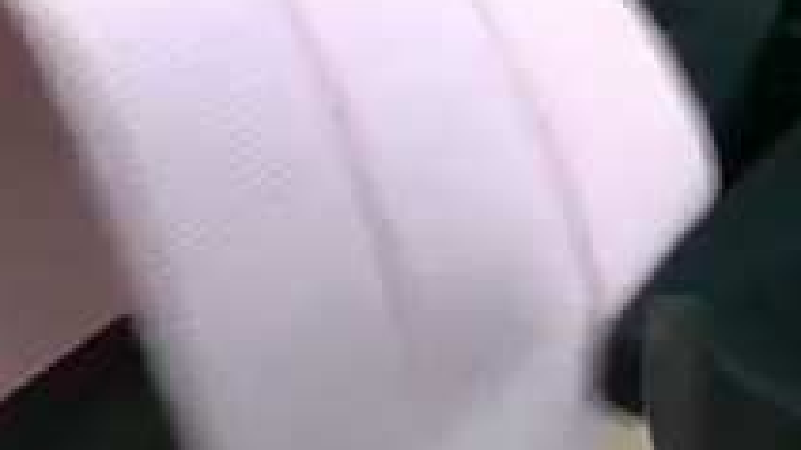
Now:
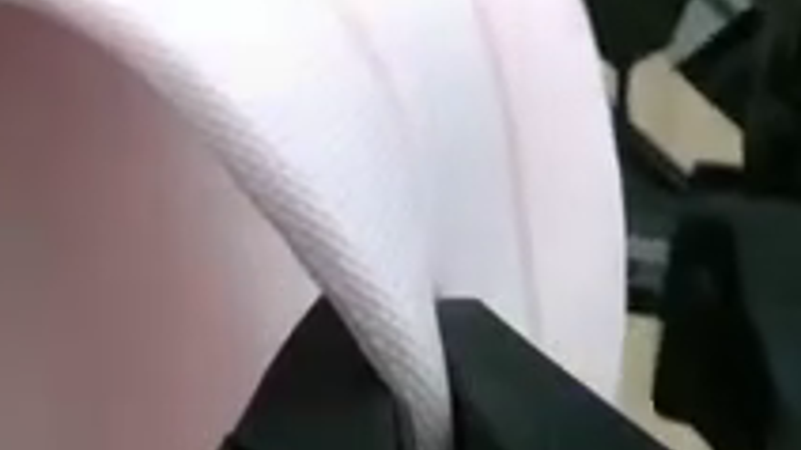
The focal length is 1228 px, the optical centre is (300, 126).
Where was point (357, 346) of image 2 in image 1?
on the gripper
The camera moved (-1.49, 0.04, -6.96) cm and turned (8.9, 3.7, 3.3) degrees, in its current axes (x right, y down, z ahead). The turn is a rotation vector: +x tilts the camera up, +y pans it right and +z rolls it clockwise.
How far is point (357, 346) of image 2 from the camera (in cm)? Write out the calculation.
In image 1: it moves with the camera, so can't triangulate
Estimated depth ≈ 9.3 cm
